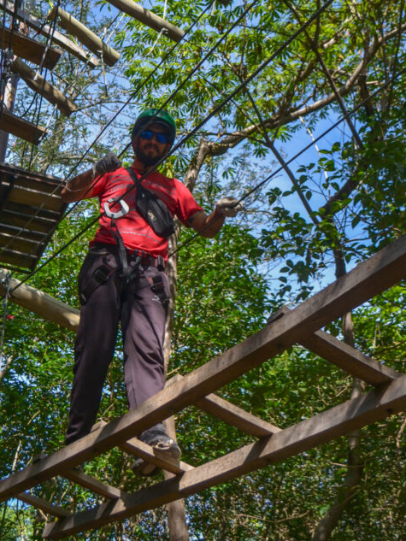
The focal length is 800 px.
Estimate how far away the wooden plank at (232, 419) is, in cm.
366.4
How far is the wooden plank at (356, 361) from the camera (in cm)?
305.5
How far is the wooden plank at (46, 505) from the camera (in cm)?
460.9
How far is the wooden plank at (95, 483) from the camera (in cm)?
425.4
